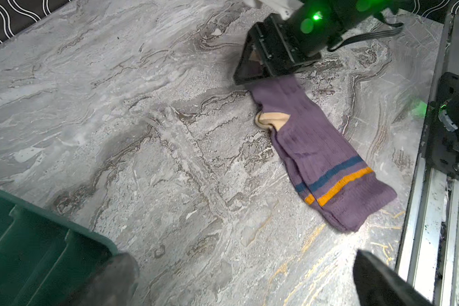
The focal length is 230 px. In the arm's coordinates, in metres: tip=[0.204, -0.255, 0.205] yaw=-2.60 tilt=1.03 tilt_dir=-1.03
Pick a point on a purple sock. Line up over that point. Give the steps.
Purple sock: pixel (347, 191)
Spot straight below the gripper: (239, 284)
Offset right in the image ≈ 0.145 m
Offset up in the image ≈ 0.099 m
Image right, in the arm's axes = (cos(yaw), sin(yaw)) = (cos(-2.60), sin(-2.60)) = (-0.857, -0.516)
Image up, in the arm's axes = (-sin(yaw), cos(yaw)) = (0.516, -0.857)
Move = offset right * image right + offset up * image up = 0.145 * (-0.857, -0.516) + 0.099 * (0.516, -0.857) = (-0.073, -0.160) m
New position = tip + move = (0.204, -0.255) + (-0.073, -0.160) = (0.131, -0.415) m
Length of the move = sqrt((-0.073)^2 + (-0.160)^2) = 0.176 m
Lined up before moving (within 0.02 m)? 0.176 >= 0.02, so no
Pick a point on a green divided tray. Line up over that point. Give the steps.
Green divided tray: pixel (7, 257)
Spot straight below the gripper: (239, 284)
Offset right in the image ≈ -0.230 m
Offset up in the image ≈ 0.022 m
Image right, in the arm's axes = (cos(yaw), sin(yaw)) = (cos(-2.60), sin(-2.60)) = (-0.857, -0.516)
Image up, in the arm's axes = (-sin(yaw), cos(yaw)) = (0.516, -0.857)
Move = offset right * image right + offset up * image up = -0.230 * (-0.857, -0.516) + 0.022 * (0.516, -0.857) = (0.208, 0.100) m
New position = tip + move = (0.204, -0.255) + (0.208, 0.100) = (0.412, -0.155) m
Length of the move = sqrt(0.208^2 + 0.100^2) = 0.231 m
Lined up before moving (within 0.02 m)? 0.231 >= 0.02, so no
